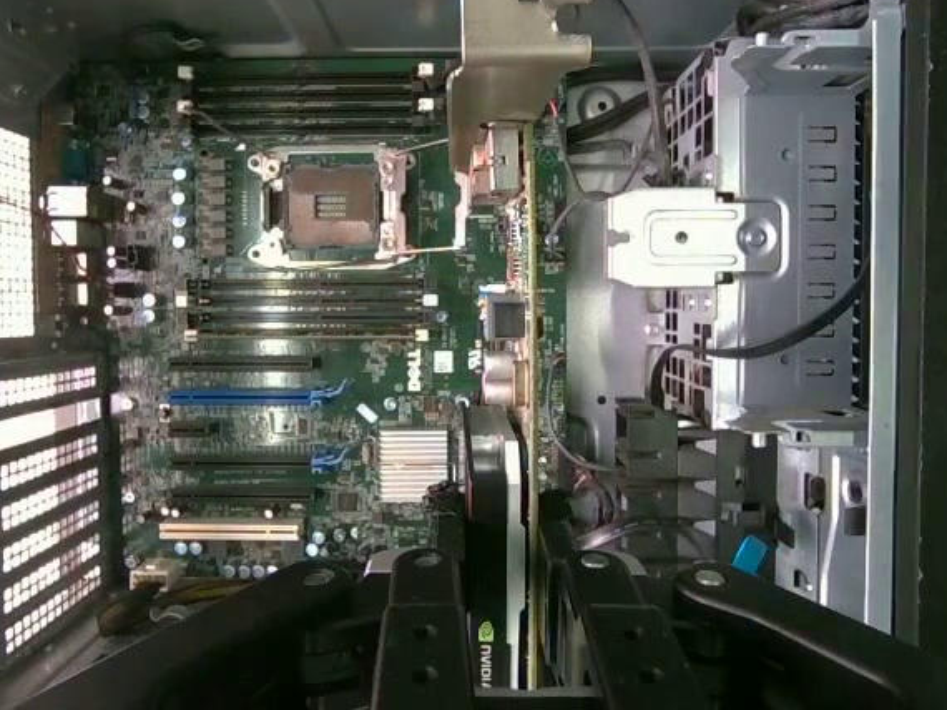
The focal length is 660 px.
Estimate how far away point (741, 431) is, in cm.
30.2
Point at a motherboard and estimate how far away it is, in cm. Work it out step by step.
Position in the image: (319, 293)
Endpoints: (108, 324), (563, 305)
Apparent size = √((563 − 108)² + (324 − 305)²) = 455 px
Real size ≈ 28.2 cm
Depth = focal length × real size ÷ apparent size = 660 × 28.2 ÷ 455 = 40.9 cm
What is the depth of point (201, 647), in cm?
8.2
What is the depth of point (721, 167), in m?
0.320
